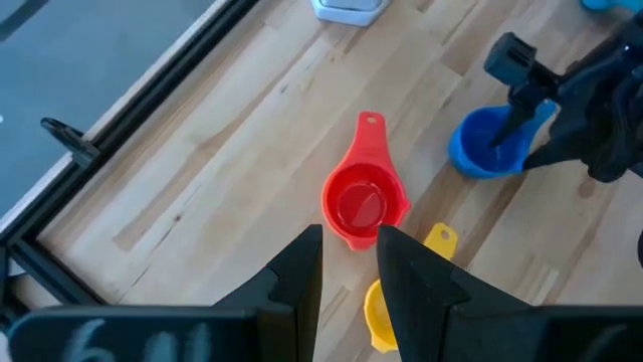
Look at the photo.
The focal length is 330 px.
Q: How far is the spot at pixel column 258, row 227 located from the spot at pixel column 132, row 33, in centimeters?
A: 95.7 cm
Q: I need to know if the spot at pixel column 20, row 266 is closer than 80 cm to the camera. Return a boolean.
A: true
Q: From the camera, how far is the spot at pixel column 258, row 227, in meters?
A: 0.371 m
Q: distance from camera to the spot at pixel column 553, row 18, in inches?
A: 17.0 in
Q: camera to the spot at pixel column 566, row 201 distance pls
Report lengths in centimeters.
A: 38.2 cm
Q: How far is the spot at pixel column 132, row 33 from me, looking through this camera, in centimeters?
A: 99.3 cm
